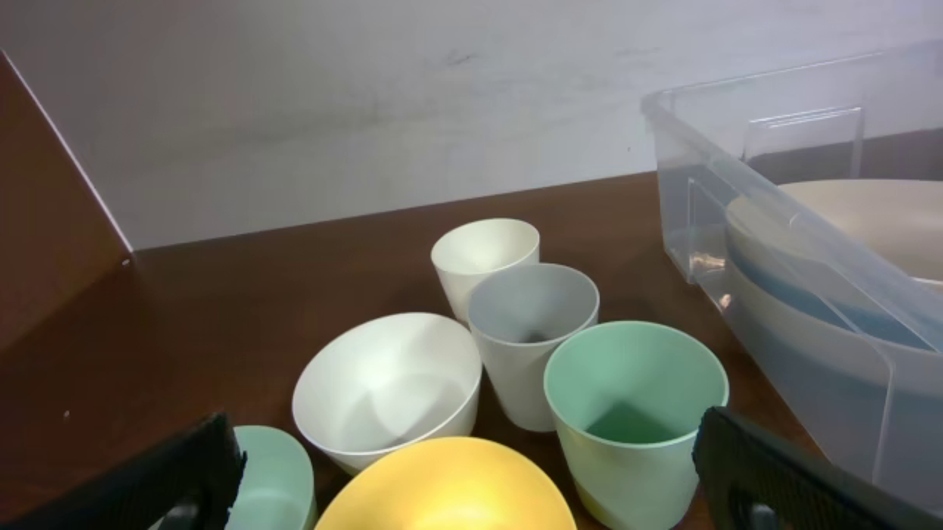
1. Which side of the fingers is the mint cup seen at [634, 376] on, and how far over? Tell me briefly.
8.6 centimetres to the right, roughly.
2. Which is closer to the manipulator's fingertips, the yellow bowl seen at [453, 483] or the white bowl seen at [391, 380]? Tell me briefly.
Closest is the yellow bowl.
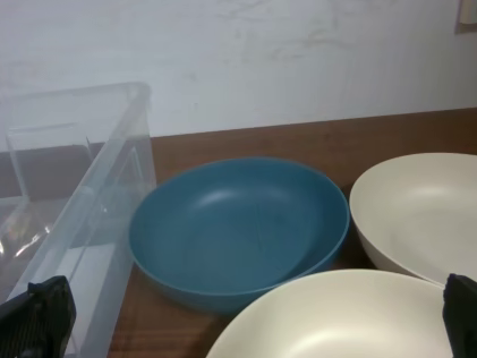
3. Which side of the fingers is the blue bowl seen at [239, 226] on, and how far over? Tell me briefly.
1.3 centimetres to the left, roughly.
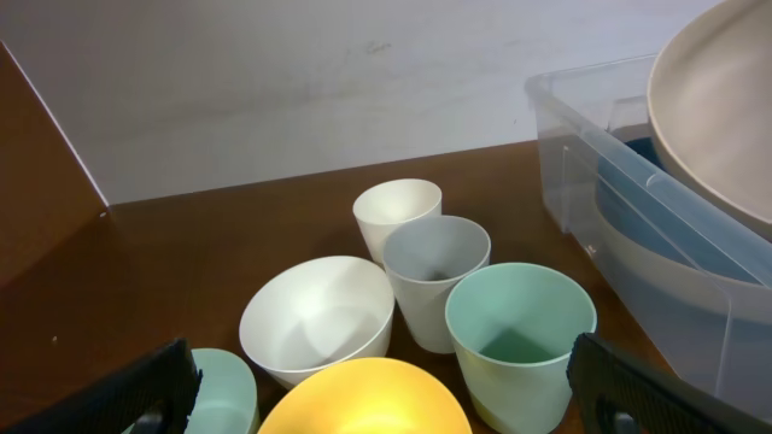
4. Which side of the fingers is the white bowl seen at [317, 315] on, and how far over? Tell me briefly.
6.3 centimetres to the left, roughly.
